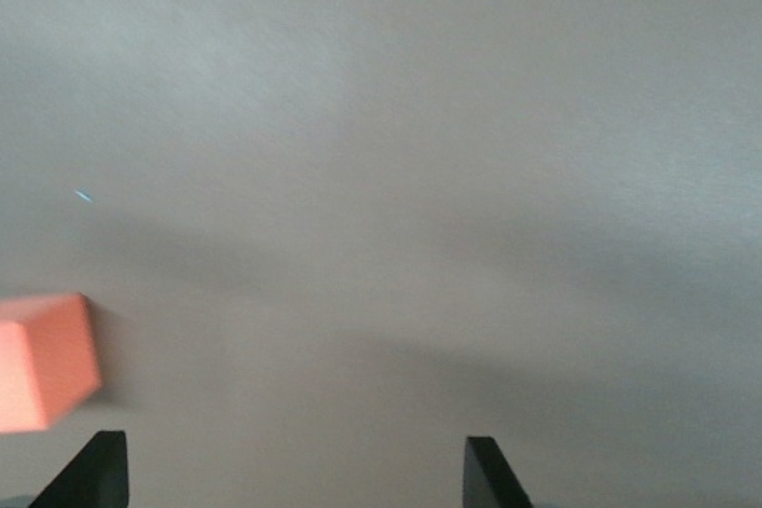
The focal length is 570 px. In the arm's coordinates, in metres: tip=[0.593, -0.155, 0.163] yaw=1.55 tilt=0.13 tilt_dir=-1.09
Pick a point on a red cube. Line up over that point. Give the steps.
Red cube: at (5, 362)
Where the gripper would land: (345, 318)
Error right in the image ~ -0.158 m
Error up in the image ~ -0.005 m
Image right, in the arm's axes = (cos(yaw), sin(yaw)) = (cos(1.55), sin(1.55)) = (0.021, 1.000)
Image up, in the arm's axes = (-sin(yaw), cos(yaw)) = (-1.000, 0.021)
Move = error right * image right + error up * image up = -0.158 * (0.021, 1.000) + (-0.005) * (-1.000, 0.021) = (0.002, -0.158) m
Target = tip + move = (0.593, -0.155) + (0.002, -0.158) = (0.595, -0.313) m
Distance to move = sqrt(0.002**2 + (-0.158)**2) = 0.158 m
Lined up already (within 0.02 m)? 0.158 >= 0.02, so no
